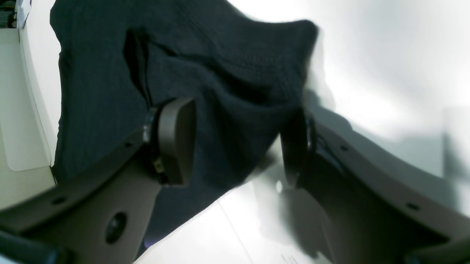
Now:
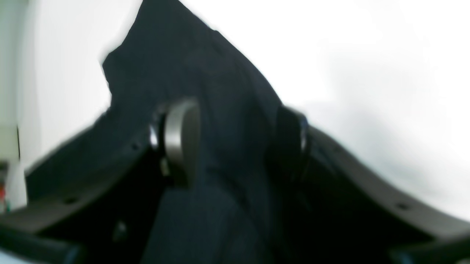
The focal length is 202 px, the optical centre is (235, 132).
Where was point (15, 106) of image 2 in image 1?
[39, 157]
